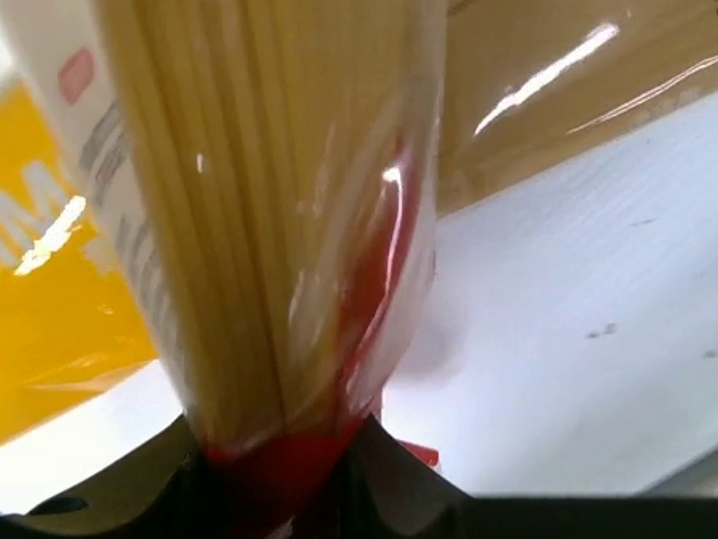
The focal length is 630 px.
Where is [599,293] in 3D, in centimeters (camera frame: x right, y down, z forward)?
(7.4, 0.8, 19.8)

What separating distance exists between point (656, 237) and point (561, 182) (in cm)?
3.6

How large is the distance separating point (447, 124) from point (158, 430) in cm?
15.5

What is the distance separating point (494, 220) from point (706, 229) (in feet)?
0.202

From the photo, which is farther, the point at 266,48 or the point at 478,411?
the point at 478,411

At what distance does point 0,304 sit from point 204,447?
0.082 meters

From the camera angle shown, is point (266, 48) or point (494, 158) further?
point (494, 158)

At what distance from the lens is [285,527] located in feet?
0.350

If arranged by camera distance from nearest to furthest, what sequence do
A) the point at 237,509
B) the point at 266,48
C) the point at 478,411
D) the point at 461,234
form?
1. the point at 266,48
2. the point at 237,509
3. the point at 461,234
4. the point at 478,411

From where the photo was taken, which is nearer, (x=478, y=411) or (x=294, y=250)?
(x=294, y=250)

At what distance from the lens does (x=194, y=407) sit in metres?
0.100

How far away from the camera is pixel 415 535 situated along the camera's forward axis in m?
0.041

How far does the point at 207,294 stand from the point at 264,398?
2.0 centimetres

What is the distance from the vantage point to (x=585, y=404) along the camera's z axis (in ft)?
0.744

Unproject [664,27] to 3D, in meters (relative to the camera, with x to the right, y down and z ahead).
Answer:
(0.059, -0.047, 0.129)

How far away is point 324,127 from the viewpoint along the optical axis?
0.301 feet

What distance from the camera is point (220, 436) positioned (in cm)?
9.7

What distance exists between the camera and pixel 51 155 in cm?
13.2

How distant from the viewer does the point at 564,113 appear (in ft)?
0.456

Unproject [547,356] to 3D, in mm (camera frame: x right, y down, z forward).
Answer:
(63, 29, 212)

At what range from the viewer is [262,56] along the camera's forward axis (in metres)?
0.084

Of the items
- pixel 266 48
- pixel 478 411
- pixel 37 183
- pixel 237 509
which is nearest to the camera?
pixel 266 48
